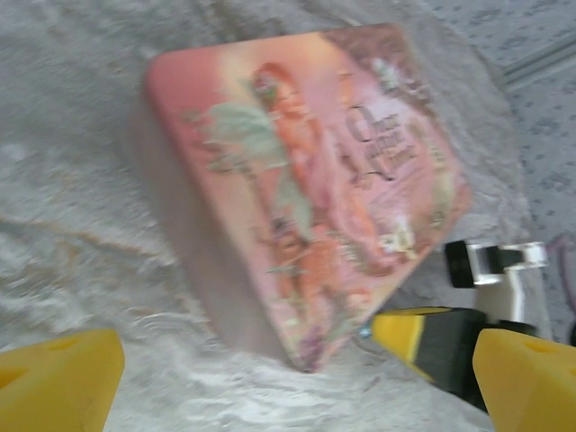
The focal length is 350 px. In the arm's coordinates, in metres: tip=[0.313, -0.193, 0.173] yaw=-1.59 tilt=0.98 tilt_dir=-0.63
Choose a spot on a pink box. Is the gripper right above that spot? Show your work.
Pink box: pixel (306, 171)
Going straight down, the gripper lands at: (124, 331)
Gap right in the image ≈ 0.062 m
Gap up in the image ≈ 0.089 m
Image right, in the arm's axes = (cos(yaw), sin(yaw)) = (cos(-1.59), sin(-1.59)) = (-0.019, -1.000)
Image up, in the arm's axes = (-sin(yaw), cos(yaw)) = (1.000, -0.019)
Move = gap right × image right + gap up × image up = 0.062 × (-0.019, -1.000) + 0.089 × (1.000, -0.019) = (0.088, -0.064) m
New position = tip + move = (0.313, -0.193) + (0.088, -0.064) = (0.401, -0.257) m
Distance to move = √(0.088² + (-0.064)²) = 0.109 m
Lined up (within 0.02 m)? 0.109 ≥ 0.02, so no
